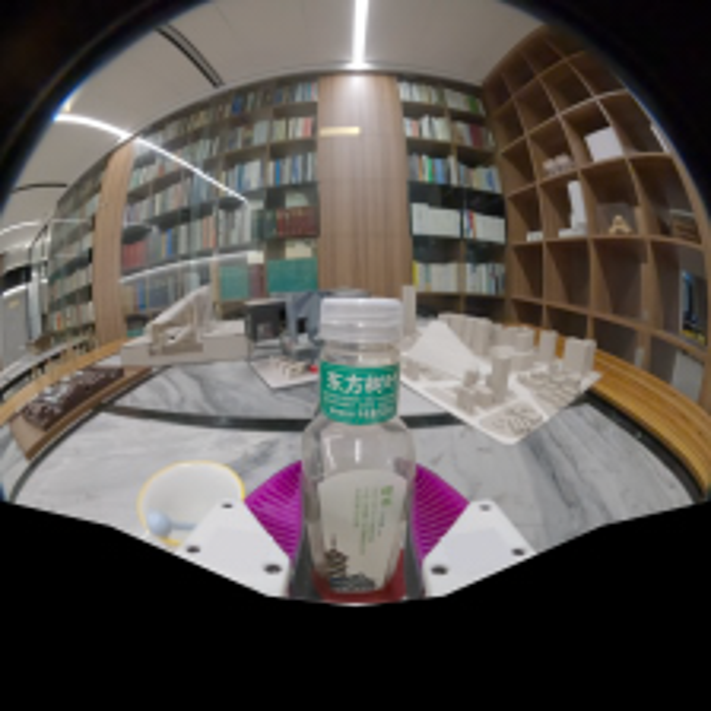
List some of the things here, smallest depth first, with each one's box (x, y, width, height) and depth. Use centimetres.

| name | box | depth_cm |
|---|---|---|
| white bowl | [136, 460, 108, 86] | 17.3 |
| white architectural model | [403, 314, 197, 130] | 50.5 |
| white architectural model | [251, 356, 66, 34] | 69.9 |
| white architectural model | [121, 286, 127, 79] | 80.3 |
| wooden shelf | [546, 238, 44, 70] | 168.8 |
| wooden shelf | [546, 305, 41, 35] | 182.3 |
| wooden shelf | [498, 143, 38, 51] | 185.9 |
| wooden shelf | [508, 187, 35, 57] | 205.0 |
| wooden shelf | [511, 244, 32, 54] | 218.0 |
| wooden shelf | [511, 298, 32, 29] | 231.4 |

